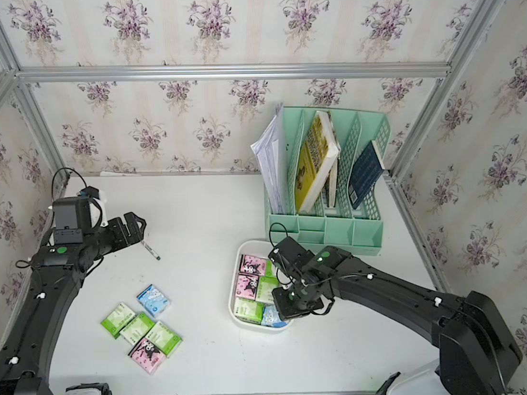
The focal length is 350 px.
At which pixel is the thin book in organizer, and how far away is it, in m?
(333, 184), 1.053 m
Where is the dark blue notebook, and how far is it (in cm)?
(362, 179), 108.7 cm
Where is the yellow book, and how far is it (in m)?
(310, 182), 1.004 m
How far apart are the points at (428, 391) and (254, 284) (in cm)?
45.5
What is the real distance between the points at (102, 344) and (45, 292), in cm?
44.1
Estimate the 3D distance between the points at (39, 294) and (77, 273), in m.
0.07
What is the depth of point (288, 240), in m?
0.70
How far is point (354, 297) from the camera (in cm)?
56.3
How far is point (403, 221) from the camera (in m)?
1.12
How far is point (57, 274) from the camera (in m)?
0.53
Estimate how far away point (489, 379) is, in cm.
43.0
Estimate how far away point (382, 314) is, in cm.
53.3
